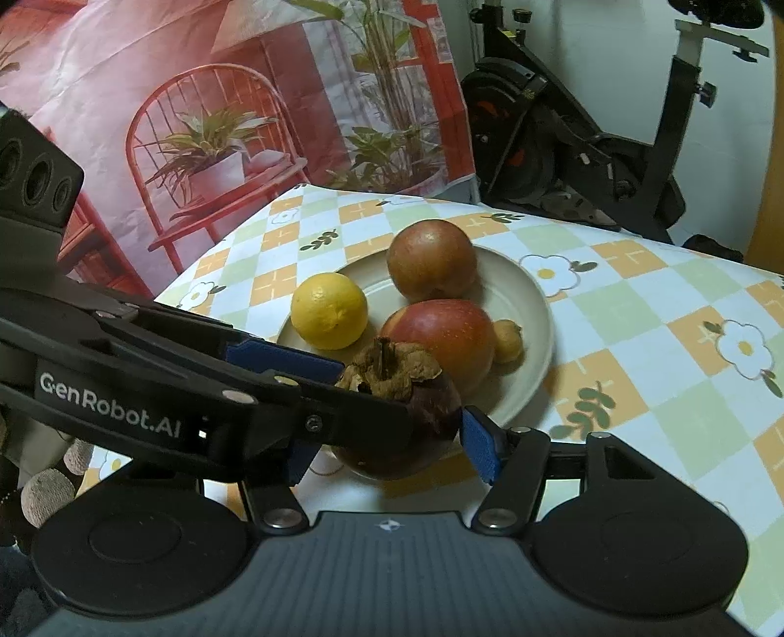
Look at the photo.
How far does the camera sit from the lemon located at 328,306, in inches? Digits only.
9
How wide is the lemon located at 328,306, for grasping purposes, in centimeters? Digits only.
5
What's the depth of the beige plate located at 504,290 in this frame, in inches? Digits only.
10
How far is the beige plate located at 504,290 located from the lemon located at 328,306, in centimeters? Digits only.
13
